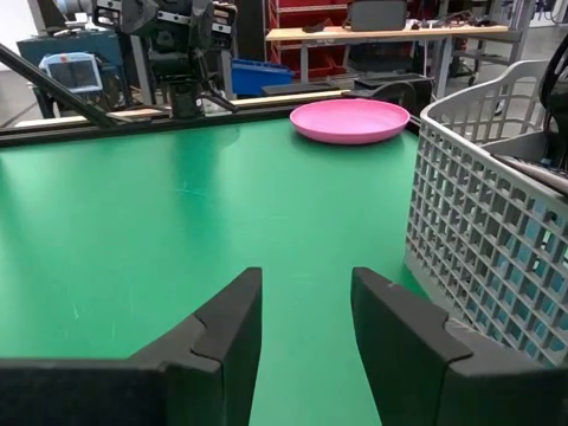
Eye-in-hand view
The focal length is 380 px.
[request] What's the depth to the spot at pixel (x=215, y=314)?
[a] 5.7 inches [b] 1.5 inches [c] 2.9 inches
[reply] c
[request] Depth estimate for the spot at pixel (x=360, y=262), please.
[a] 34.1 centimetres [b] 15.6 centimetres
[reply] a
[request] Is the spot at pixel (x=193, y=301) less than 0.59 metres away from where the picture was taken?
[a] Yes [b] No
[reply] a
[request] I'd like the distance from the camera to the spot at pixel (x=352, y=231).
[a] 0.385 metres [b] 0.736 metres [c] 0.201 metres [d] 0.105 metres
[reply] a
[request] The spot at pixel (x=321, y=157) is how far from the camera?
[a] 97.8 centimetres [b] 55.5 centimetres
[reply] b
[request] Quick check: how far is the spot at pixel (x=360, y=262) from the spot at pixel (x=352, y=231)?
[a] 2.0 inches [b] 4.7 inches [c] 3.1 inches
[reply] a
